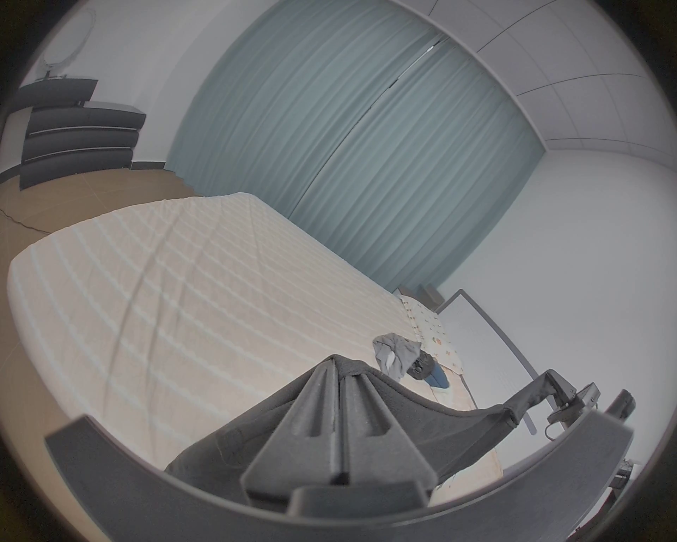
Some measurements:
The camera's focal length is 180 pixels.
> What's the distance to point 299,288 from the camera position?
Point 299,288 sits about 749 millimetres away.
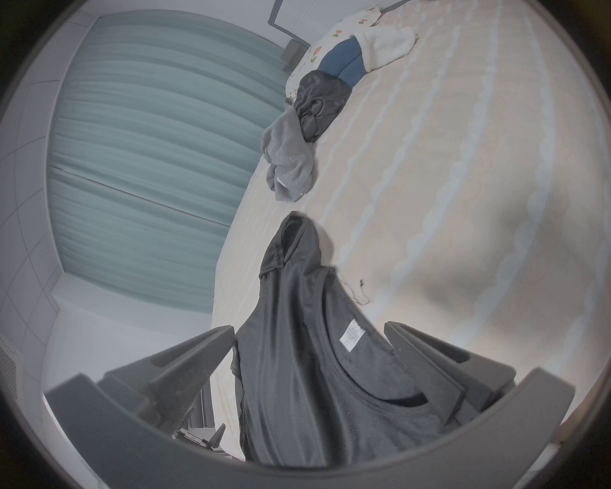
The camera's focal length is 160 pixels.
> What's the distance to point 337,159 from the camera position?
Point 337,159 sits about 277 millimetres away.
